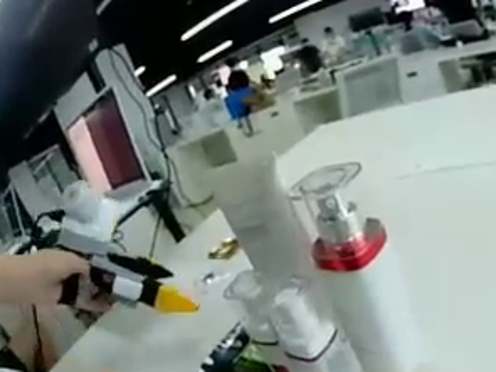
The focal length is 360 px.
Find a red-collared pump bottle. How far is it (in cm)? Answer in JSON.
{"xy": [358, 275], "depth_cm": 19.0}
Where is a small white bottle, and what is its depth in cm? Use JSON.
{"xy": [325, 367], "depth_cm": 20.1}
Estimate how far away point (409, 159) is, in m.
0.647
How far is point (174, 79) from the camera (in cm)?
488.0
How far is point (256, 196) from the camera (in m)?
0.216
